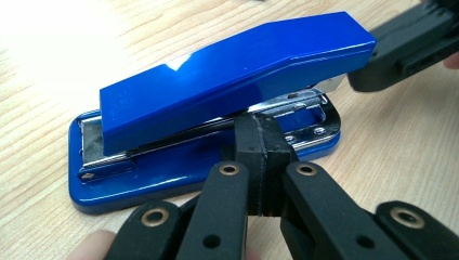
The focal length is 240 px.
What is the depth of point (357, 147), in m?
0.13
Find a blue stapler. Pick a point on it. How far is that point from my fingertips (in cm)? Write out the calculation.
Where the fingertips would meet: pixel (250, 134), depth ≈ 11.2 cm
Blue stapler: pixel (147, 142), depth ≈ 8.9 cm
Ahead = object depth - fingertip depth = 8.9 - 11.2 = -2.3 cm
Right of the fingertips ≈ -4.1 cm
Down from the fingertips ≈ 0.3 cm
Distance = sqrt(ahead^2 + right^2 + down^2) = sqrt((-2.3)^2 + (-4.1)^2 + 0.3^2) = 4.7 cm
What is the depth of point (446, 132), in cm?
14.6
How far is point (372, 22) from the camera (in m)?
0.21
